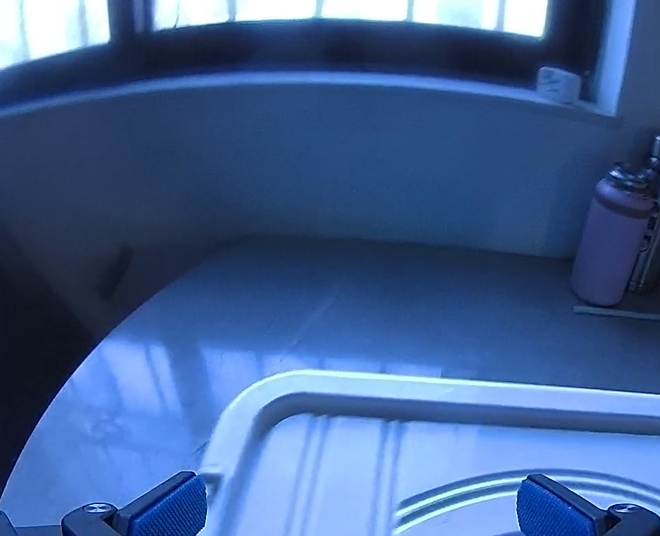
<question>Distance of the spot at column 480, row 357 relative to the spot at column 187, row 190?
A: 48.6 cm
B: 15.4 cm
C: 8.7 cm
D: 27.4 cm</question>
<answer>A</answer>
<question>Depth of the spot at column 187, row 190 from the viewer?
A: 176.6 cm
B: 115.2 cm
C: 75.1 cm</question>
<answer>C</answer>
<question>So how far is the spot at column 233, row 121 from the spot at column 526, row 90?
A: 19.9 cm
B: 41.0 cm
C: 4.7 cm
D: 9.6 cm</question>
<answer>B</answer>
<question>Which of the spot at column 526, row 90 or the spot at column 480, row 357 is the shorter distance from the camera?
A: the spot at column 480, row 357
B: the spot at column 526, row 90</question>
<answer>A</answer>
